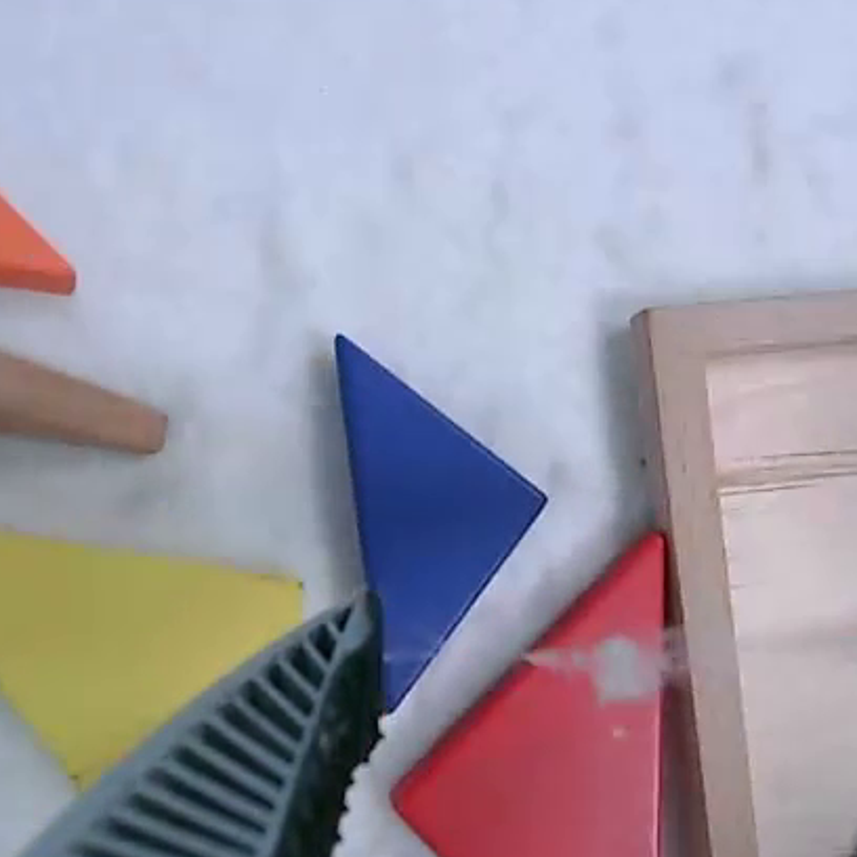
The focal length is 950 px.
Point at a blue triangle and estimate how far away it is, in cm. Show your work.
Location: (429, 503)
Endpoints: (359, 525), (544, 497)
Apparent span = √((544 − 359)² + (525 − 497)²) = 187 px
Physical span ≈ 3.3 cm
Depth = focal length × physical span / apparent span = 950 × 3.3 / 187 = 16.8 cm
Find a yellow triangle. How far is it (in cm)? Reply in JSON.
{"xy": [101, 622], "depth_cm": 15.4}
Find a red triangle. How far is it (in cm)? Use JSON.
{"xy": [553, 792], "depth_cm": 16.3}
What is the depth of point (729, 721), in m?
0.168
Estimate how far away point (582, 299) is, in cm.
17.8
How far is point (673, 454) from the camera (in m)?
0.169
